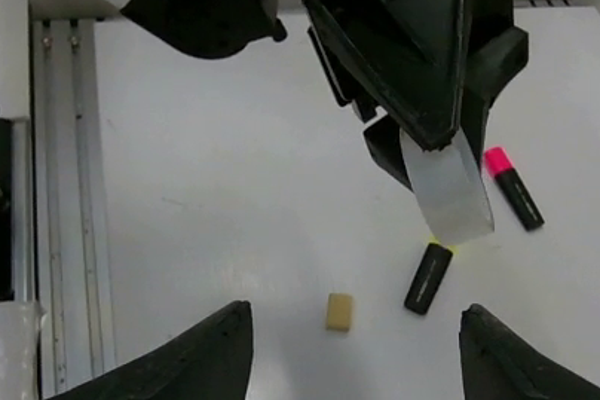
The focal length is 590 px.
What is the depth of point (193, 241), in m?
0.559
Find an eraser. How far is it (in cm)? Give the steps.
Location: (339, 313)
Edges: (339, 293), (339, 330)
Size in the image = 330 - 293 = 37 px
True size ≈ 3.5 cm
Depth = focal length · true size / size in the image = 590 · 3.5 / 37 = 55.8 cm
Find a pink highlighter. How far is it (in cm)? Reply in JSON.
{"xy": [514, 186], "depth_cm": 64.5}
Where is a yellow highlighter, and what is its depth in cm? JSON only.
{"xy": [428, 277], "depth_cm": 56.9}
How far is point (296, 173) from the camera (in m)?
0.621
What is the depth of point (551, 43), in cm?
81.1
